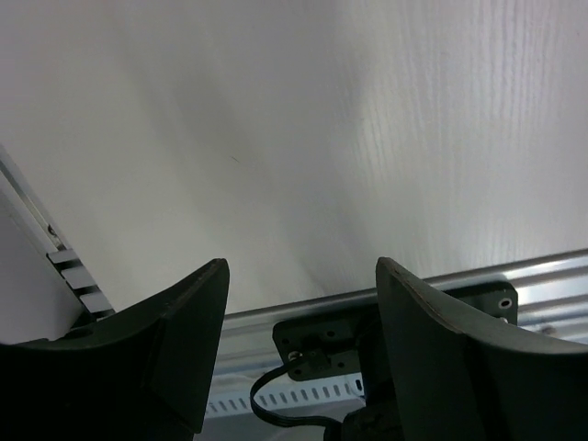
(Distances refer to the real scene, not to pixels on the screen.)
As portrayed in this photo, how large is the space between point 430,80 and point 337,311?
19.0 cm

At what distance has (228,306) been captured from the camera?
0.303 meters

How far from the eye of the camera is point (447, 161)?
233mm

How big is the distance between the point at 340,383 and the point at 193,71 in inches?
11.66

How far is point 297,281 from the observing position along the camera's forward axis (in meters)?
0.287

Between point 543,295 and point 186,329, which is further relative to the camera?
point 543,295

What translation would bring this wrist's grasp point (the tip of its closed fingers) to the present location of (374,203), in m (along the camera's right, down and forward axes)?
(0.052, -0.031, 0.101)

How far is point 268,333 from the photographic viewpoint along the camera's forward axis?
12.45 inches

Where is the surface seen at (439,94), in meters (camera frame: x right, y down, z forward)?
(0.084, -0.076, 0.212)

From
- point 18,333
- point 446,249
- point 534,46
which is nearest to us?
point 534,46

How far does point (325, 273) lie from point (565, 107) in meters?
0.190

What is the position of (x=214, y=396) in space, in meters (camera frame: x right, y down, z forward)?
(-0.085, 0.176, 0.358)

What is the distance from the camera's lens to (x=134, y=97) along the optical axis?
21.9 cm

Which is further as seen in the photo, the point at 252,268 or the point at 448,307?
the point at 252,268

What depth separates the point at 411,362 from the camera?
0.100 m

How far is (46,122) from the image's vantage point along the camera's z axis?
0.748 ft

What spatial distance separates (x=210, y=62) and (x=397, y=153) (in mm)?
127

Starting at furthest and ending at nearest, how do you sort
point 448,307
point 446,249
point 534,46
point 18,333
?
point 18,333
point 446,249
point 534,46
point 448,307

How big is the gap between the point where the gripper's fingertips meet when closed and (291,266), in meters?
0.132

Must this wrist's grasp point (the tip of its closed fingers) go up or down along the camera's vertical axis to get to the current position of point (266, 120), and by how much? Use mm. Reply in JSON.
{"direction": "up", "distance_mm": 82}

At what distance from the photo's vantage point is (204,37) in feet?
0.659

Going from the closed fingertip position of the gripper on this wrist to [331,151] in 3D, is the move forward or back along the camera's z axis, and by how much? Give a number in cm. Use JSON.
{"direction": "forward", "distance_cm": 8.3}

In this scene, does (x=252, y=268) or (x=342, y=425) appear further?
(x=252, y=268)

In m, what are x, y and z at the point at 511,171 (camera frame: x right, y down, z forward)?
(0.141, -0.033, 0.235)

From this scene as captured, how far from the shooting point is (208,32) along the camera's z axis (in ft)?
0.654

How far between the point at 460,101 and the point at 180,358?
20.7 cm

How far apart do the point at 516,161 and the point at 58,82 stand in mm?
292
